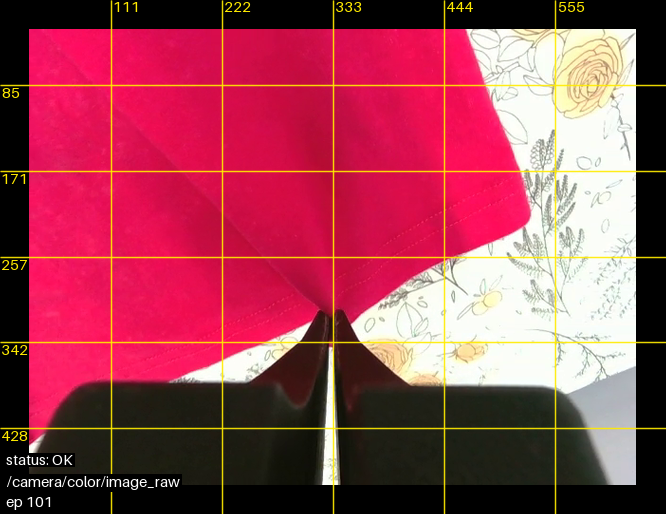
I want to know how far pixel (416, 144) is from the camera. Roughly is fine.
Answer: Around 5 in
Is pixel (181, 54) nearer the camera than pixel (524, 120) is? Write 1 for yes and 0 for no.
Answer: 1
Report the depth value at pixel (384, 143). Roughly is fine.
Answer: Around 5 in
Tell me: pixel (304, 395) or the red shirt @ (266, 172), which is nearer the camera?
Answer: Pixel (304, 395)
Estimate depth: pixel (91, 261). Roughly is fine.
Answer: Around 6 in
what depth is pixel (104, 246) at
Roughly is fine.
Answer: Around 6 in
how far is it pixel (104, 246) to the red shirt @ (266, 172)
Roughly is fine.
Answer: Around 3 in
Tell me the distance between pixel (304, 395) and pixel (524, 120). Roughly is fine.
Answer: Around 5 in
